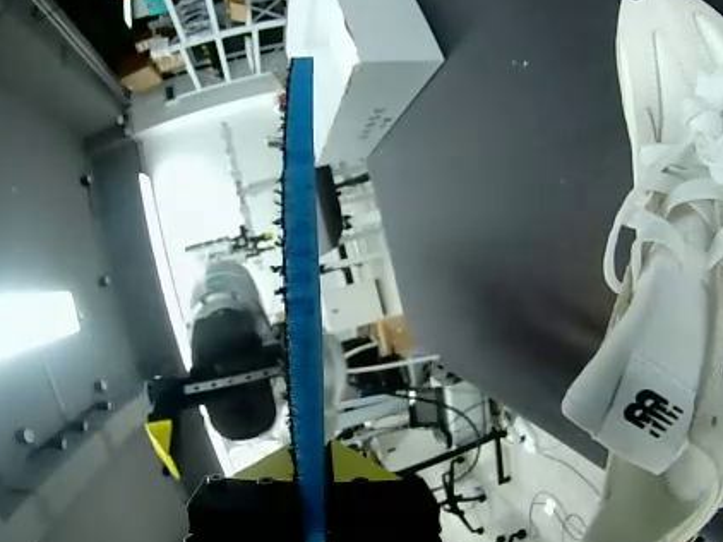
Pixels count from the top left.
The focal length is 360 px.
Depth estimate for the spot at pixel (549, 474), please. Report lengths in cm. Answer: 141.1
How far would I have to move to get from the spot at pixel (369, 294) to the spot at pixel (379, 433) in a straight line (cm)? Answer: 208.1
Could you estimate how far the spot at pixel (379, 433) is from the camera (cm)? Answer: 205.4
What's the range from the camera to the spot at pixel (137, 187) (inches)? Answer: 162.1
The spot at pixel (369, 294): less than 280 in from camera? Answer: Yes
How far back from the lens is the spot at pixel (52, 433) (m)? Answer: 2.010
